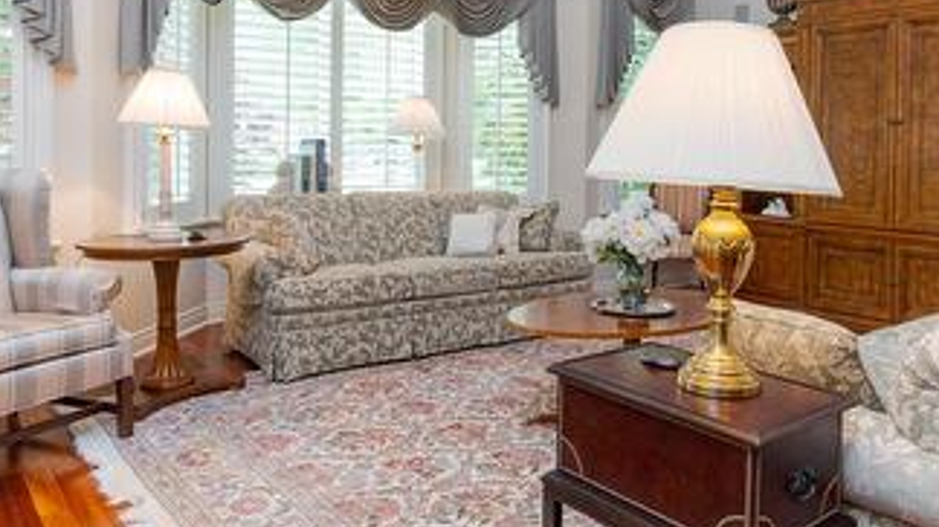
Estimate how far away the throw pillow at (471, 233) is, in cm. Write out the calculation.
Endpoints: (447, 233), (497, 233)
Physical size ≈ 31.6 cm
Size in pixels = 497 − 447 = 50 px
Focal length ≈ 800 px
Depth = focal length × physical size / size in pixels = 800 × 31.6 / 50 = 505.6 cm
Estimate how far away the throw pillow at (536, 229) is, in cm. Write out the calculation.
Endpoints: (539, 202), (539, 251)
Physical size ≈ 31.7 cm
Size in pixels = 251 − 202 = 49 px
Depth = focal length × physical size / size in pixels = 800 × 31.7 / 49 = 517.6 cm
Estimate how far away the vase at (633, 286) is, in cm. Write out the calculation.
Endpoints: (633, 260), (634, 311)
Physical size ≈ 21.0 cm
Size in pixels = √((634 − 633)² + (311 − 260)²) = 51 px
Depth = focal length × physical size / size in pixels = 800 × 21.0 / 51 = 329.4 cm
